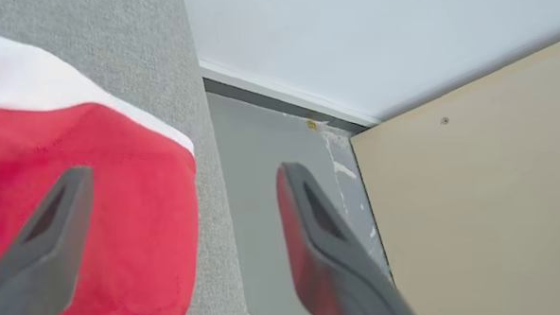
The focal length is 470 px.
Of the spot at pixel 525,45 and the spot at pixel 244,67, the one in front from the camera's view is the spot at pixel 244,67.
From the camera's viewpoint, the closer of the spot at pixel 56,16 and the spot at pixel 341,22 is the spot at pixel 56,16.
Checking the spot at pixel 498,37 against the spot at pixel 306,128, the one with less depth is the spot at pixel 498,37.
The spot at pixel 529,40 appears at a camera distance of 839 mm.
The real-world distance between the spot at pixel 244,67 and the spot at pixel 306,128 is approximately 261 mm.
